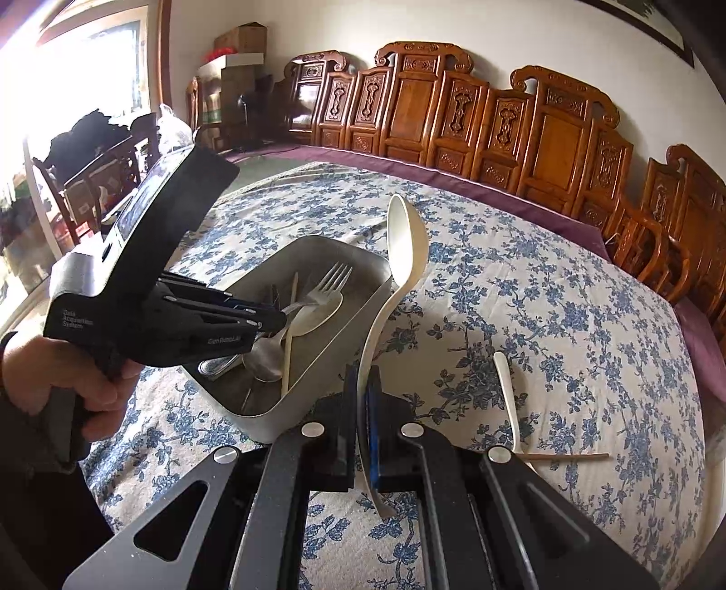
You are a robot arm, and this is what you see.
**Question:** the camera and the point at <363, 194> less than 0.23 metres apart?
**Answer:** No.

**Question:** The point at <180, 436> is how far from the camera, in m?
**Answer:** The point at <180, 436> sits about 0.187 metres away.

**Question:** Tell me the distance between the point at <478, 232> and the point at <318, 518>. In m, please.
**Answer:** About 0.483 metres.

